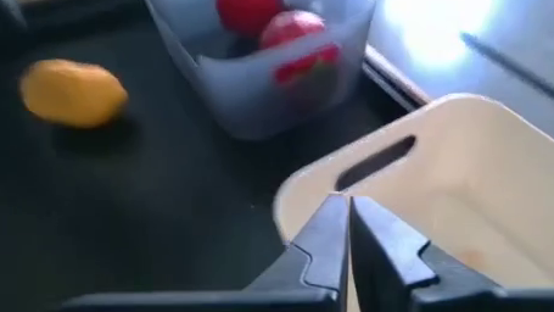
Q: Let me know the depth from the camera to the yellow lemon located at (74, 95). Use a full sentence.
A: The distance between the lens and the yellow lemon located at (74, 95) is 29.6 centimeters.
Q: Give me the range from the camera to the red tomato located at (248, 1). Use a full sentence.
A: The red tomato located at (248, 1) is at a depth of 36.1 centimeters.
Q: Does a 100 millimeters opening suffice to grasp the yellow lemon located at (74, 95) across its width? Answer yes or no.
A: Yes.
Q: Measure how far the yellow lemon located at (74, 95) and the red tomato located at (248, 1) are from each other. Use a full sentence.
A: The distance separating the yellow lemon located at (74, 95) and the red tomato located at (248, 1) is roughly 16.6 centimeters.
